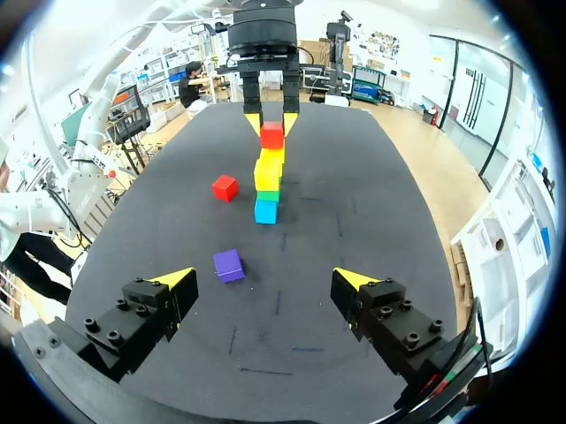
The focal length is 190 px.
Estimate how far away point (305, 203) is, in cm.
30.5
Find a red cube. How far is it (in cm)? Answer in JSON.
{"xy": [271, 134], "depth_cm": 24.2}
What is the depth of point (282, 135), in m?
0.241
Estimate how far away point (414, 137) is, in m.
2.089
